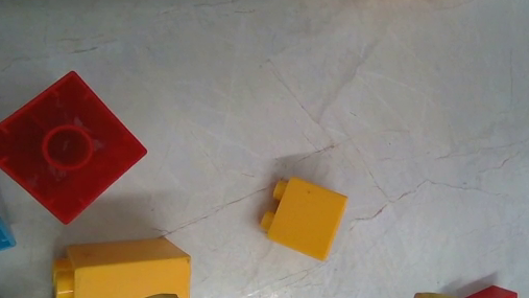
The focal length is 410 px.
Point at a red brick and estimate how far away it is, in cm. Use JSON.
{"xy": [58, 145], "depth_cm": 11.8}
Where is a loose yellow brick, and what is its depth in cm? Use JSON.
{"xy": [306, 216], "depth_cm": 18.9}
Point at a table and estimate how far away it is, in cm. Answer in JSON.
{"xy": [466, 139], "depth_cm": 29.1}
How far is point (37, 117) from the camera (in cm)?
11.3
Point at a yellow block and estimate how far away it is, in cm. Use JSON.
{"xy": [121, 277], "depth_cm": 13.7}
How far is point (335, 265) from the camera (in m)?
0.230
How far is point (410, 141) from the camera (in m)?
0.258
